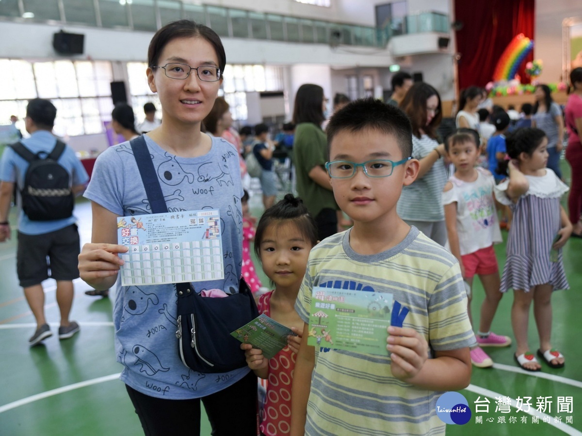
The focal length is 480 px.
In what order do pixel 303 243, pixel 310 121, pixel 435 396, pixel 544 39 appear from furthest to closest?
1. pixel 544 39
2. pixel 310 121
3. pixel 303 243
4. pixel 435 396

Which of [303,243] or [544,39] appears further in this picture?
[544,39]

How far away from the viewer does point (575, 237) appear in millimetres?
5508

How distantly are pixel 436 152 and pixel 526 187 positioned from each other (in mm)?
546

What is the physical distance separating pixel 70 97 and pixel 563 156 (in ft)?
45.5

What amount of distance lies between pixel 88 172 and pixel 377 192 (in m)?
12.2

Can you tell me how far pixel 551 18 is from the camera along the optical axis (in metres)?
20.8

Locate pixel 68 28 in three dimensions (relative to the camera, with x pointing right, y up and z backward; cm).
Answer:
(-497, 424, -1081)

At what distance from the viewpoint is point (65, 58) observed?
10.8 metres

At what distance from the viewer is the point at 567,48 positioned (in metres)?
20.3

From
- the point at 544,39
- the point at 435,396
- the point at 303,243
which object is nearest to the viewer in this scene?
the point at 435,396

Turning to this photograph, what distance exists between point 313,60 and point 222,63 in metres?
17.2

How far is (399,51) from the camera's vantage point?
69.7 feet

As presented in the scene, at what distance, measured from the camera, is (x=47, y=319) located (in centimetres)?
452

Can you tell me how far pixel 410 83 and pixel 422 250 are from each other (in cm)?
357

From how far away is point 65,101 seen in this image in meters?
14.2

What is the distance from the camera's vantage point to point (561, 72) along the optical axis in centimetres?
2058

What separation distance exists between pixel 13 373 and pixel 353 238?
10.6 feet

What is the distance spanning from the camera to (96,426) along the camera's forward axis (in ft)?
9.05

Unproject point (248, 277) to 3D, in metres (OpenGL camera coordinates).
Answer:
(-0.33, -0.46, -3.77)

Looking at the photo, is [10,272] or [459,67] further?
[459,67]

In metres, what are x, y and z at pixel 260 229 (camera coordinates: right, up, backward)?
(-0.12, -0.05, -1.94)

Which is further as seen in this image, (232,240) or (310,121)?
(310,121)
